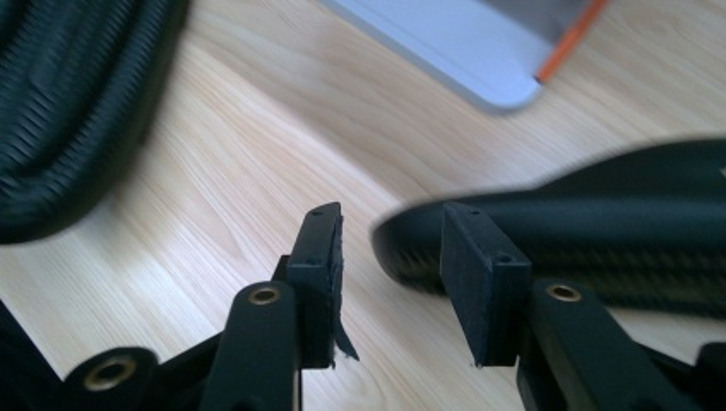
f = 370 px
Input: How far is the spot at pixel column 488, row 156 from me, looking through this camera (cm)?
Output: 23.5 cm.
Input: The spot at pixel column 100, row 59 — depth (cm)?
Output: 22.5 cm.
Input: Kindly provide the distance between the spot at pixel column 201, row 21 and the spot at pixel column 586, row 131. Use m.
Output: 0.283 m.
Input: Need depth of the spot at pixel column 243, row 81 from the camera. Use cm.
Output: 26.2 cm.
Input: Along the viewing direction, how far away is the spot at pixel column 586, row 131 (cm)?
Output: 23.6 cm.
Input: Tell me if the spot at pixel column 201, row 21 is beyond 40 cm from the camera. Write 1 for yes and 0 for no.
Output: 0
